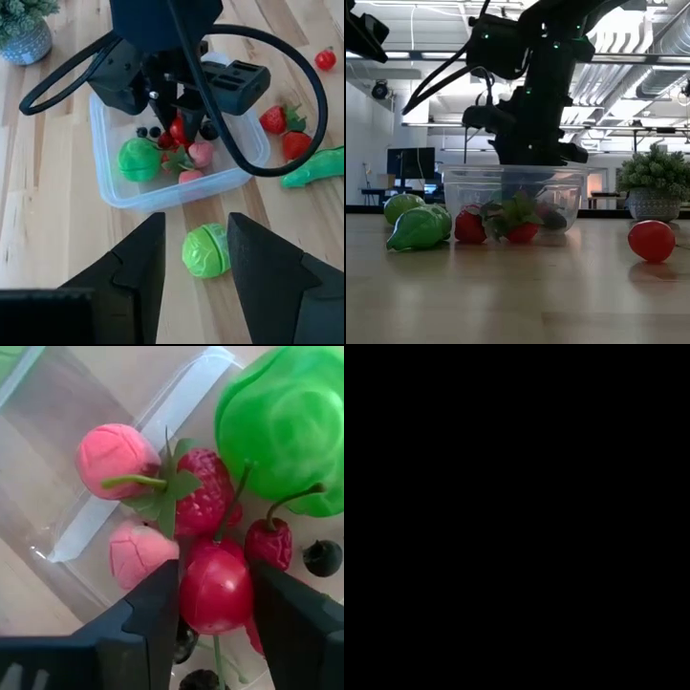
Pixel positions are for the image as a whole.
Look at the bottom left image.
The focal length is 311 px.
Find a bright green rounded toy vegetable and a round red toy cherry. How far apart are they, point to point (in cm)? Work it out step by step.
Bright green rounded toy vegetable: at (296, 427), depth ≈ 7.9 cm
Round red toy cherry: at (215, 589), depth ≈ 9.3 cm
Gap in the image plane ≈ 4.8 cm
Depth gap = 9.3 - 7.9 = 1.4 cm
Total distance = sqrt(gap in the image plane^2 + depth gap^2) = sqrt(4.8^2 + 1.4^2) = 5.0 cm
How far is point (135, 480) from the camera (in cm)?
10.7
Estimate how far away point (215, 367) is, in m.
0.13
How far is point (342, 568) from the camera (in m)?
0.13
